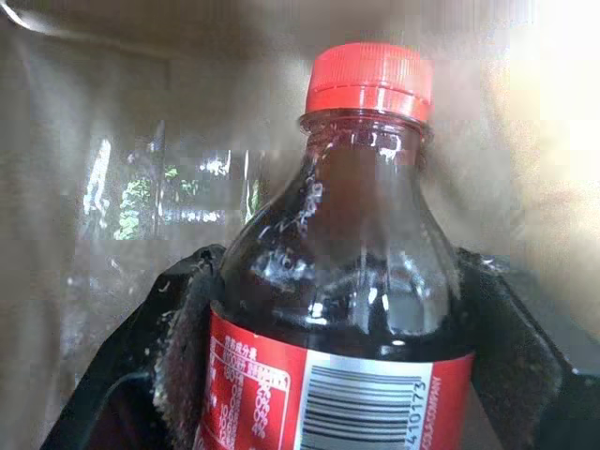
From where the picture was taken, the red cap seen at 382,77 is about 7.3 cm away.
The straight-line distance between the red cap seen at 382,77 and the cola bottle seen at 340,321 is 4.8 cm.
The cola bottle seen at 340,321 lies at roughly 6.1 cm from the camera.
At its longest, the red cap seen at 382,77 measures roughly 2.6 cm.
